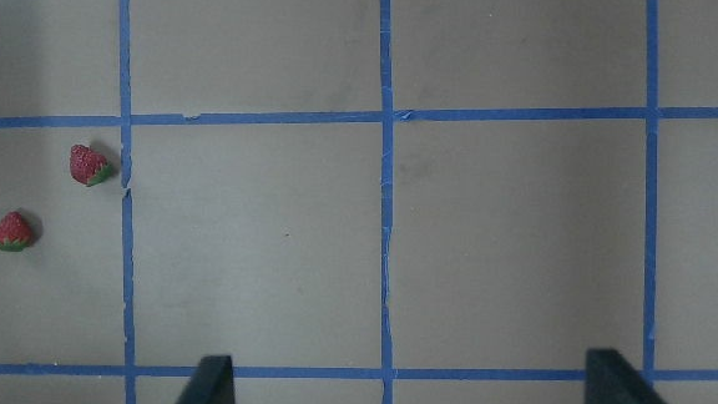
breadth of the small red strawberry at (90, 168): 36 millimetres.
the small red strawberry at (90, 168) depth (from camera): 516 millimetres.
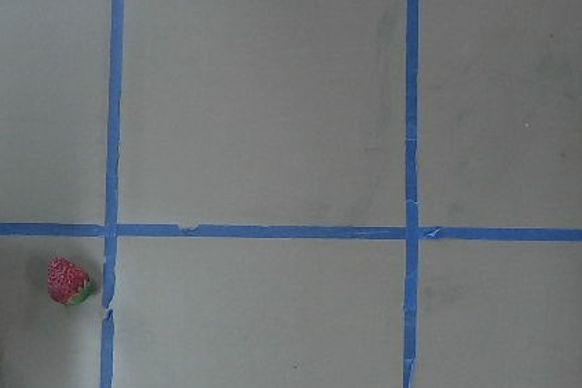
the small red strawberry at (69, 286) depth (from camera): 487 millimetres.
